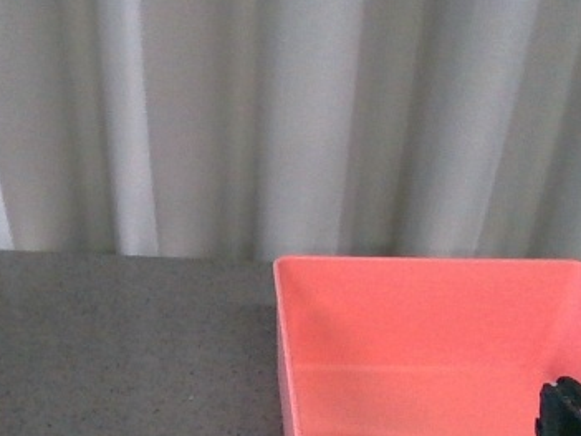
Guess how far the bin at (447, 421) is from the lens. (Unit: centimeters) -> 51.3 cm
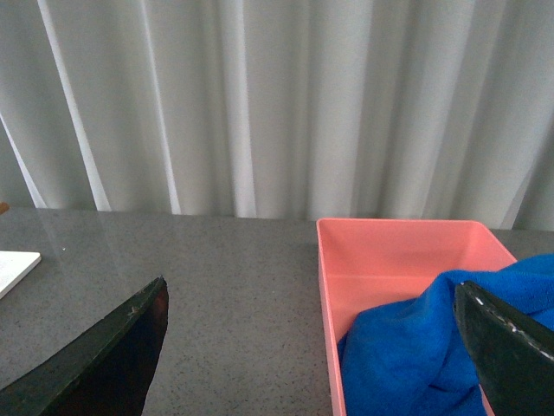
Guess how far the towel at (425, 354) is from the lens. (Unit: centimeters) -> 34.9 cm
